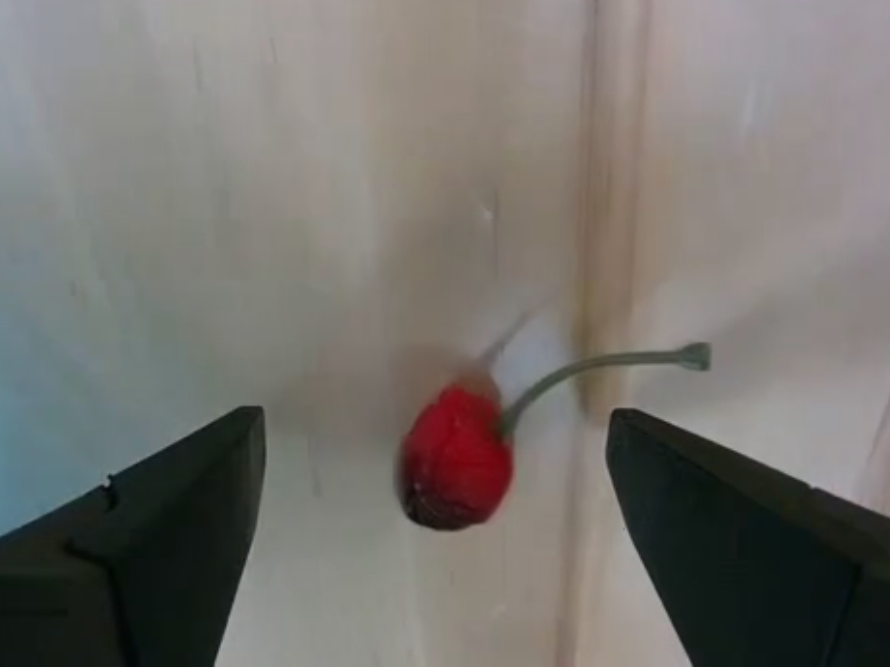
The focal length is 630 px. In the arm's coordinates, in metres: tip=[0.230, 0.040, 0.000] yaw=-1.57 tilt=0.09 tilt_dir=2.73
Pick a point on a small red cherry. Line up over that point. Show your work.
Small red cherry: at (457, 453)
Spot straight below the gripper: (440, 434)
Offset right in the image: about 0.003 m
Offset up in the image: about 0.001 m
Image right, in the arm's axes = (cos(yaw), sin(yaw)) = (cos(-1.57), sin(-1.57)) = (0.001, -1.000)
Image up, in the arm's axes = (-sin(yaw), cos(yaw)) = (1.000, 0.001)
Move = offset right * image right + offset up * image up = 0.003 * (0.001, -1.000) + 0.001 * (1.000, 0.001) = (0.001, -0.003) m
Goal = tip + move = (0.230, 0.040) + (0.001, -0.003) = (0.231, 0.037) m
Length of the move = sqrt(0.001^2 + (-0.003)^2) = 0.003 m
Lined up before the move (within 0.02 m)? 0.003 < 0.02, so yes
